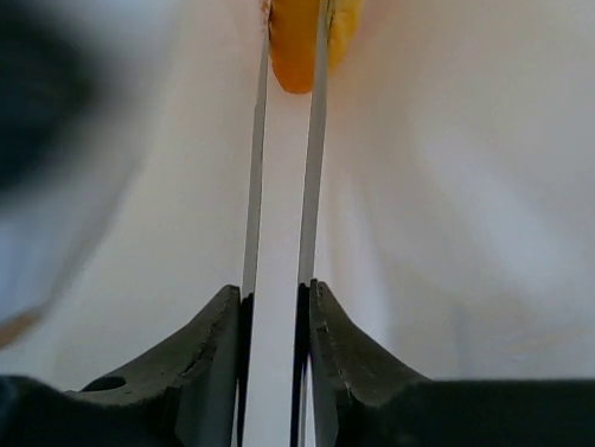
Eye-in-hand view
[INFO] farther from camera (the surface at (402,368) vs the surface at (160,94)): the surface at (160,94)
[INFO] farther from camera (the surface at (517,52) vs the surface at (537,356)): the surface at (517,52)
[INFO] farther from camera (the surface at (369,372) vs the surface at (492,157)): the surface at (492,157)
[INFO] camera depth of the surface at (204,410): 8 centimeters
[INFO] 3D distance between the surface at (369,372) and the surface at (537,356): 11 centimeters
[INFO] spatial distance the surface at (492,157) to the surface at (402,368): 14 centimeters
[INFO] d(the surface at (160,94), the surface at (204,410)): 23 centimeters
